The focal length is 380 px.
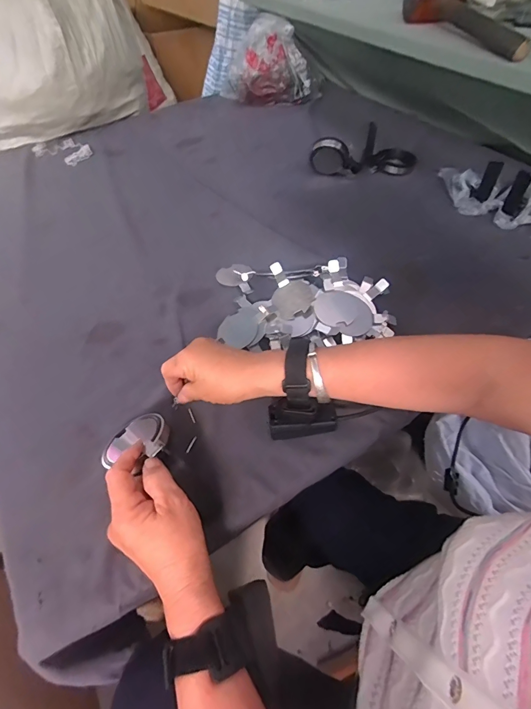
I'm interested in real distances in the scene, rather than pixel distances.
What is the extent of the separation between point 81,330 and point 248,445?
290 mm

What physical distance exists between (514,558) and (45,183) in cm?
92.3

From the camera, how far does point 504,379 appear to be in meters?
0.290

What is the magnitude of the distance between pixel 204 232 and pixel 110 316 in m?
0.219

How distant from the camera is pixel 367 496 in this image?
503 mm

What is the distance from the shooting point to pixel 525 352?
0.301m

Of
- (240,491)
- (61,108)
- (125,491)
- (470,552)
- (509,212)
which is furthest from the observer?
(61,108)

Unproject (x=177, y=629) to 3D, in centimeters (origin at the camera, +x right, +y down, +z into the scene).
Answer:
(-6.5, 20.3, 28.1)

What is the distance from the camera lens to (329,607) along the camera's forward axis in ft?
2.348

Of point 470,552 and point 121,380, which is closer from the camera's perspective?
point 470,552

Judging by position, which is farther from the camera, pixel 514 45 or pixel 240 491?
pixel 514 45

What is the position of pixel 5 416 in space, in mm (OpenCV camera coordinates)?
(-297, 70, 435)

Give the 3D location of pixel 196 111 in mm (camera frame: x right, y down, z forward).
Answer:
(-173, -613, 959)

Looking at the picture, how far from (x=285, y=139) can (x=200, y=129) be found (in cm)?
21.6

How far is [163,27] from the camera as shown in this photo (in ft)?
5.852

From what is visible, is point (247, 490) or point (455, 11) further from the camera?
point (455, 11)

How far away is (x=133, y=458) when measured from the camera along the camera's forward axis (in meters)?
0.345

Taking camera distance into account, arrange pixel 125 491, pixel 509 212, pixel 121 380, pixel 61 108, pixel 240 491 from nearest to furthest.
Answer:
1. pixel 125 491
2. pixel 240 491
3. pixel 121 380
4. pixel 509 212
5. pixel 61 108

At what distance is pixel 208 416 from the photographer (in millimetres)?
437

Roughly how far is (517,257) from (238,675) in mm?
661

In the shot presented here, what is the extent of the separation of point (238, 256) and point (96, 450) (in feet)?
1.145

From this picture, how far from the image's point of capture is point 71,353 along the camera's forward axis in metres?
0.497

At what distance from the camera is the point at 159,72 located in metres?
1.762
